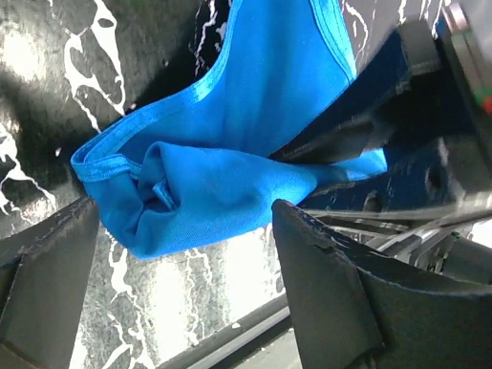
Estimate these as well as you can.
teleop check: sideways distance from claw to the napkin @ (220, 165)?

1.4 cm right

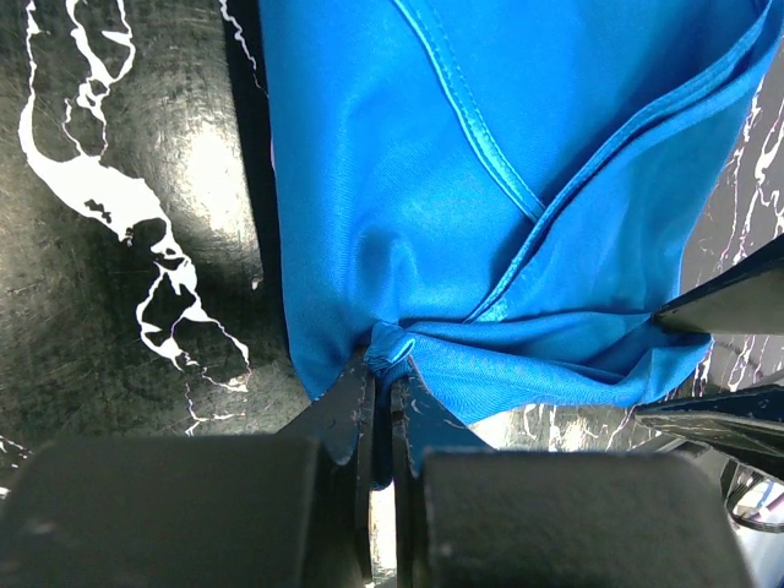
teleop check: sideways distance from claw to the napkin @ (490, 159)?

3.5 cm right

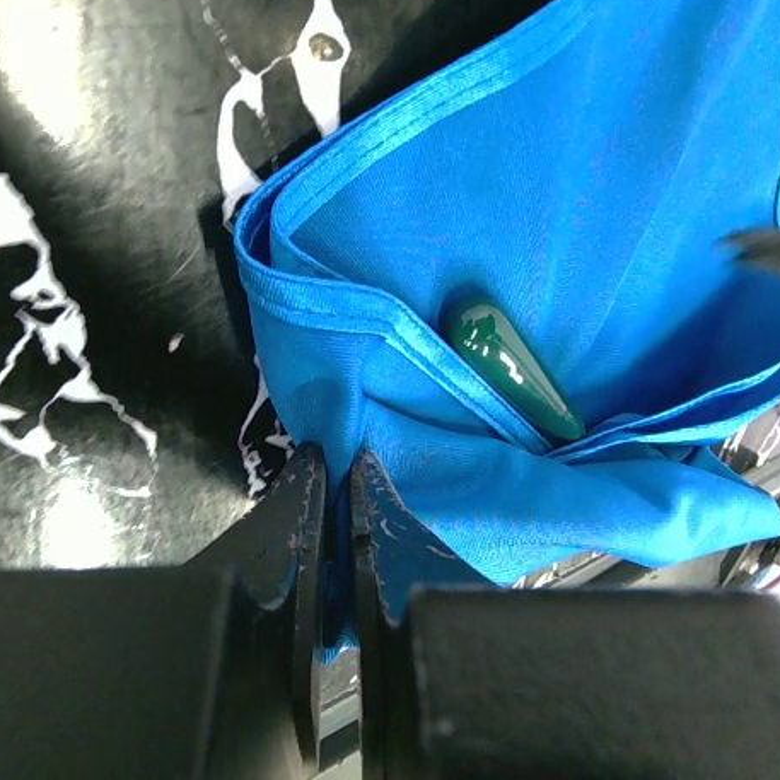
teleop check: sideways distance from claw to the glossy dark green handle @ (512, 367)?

4.2 cm right

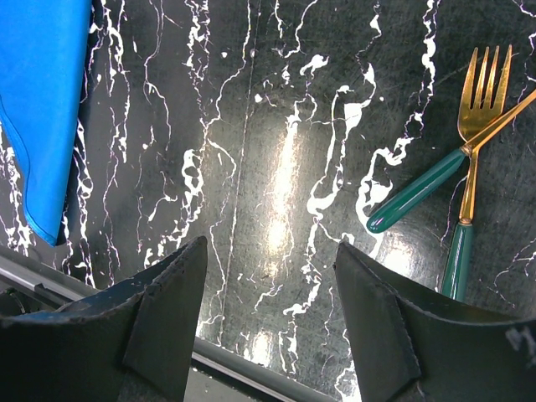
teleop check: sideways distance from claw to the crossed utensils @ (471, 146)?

13.3 cm right

